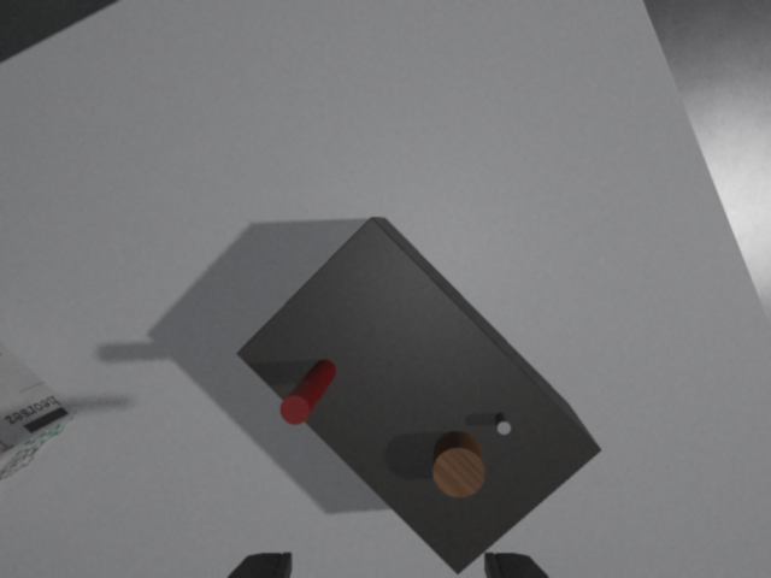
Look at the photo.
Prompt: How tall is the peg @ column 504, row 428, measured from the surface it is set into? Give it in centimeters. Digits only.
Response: 1

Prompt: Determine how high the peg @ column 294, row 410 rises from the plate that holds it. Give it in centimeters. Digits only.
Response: 5

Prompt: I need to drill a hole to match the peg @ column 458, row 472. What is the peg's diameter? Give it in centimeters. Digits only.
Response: 2

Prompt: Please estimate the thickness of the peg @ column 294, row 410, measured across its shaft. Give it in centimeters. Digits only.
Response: 1

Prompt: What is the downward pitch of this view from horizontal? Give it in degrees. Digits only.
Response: 82

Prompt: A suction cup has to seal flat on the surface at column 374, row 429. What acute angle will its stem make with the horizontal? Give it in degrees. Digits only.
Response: 90

